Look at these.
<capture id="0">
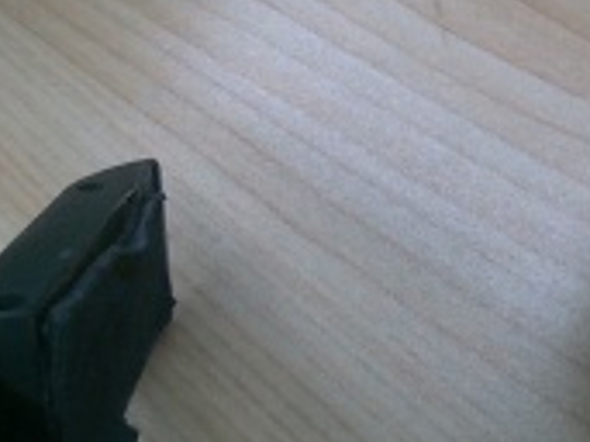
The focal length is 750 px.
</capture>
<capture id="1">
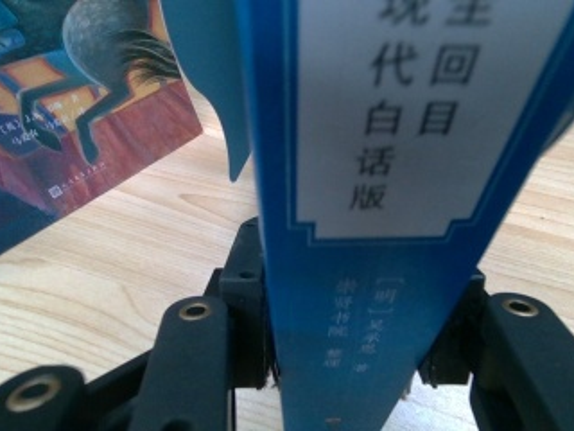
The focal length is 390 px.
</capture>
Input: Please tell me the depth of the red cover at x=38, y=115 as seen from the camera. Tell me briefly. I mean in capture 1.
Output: It's roughly 186 mm from the lens.
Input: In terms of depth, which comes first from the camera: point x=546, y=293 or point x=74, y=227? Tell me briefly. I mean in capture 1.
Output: Should be point x=546, y=293.
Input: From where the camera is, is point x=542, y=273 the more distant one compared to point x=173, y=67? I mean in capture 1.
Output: nope
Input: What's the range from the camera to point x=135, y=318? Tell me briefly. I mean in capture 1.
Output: The camera is 171 mm from point x=135, y=318.
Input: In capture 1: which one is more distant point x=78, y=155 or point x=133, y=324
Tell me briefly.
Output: point x=78, y=155
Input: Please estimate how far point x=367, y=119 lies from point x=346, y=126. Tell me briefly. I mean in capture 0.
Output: Approximately 4 mm.
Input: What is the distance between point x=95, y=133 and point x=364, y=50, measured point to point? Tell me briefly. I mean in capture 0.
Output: Close to 46 mm.
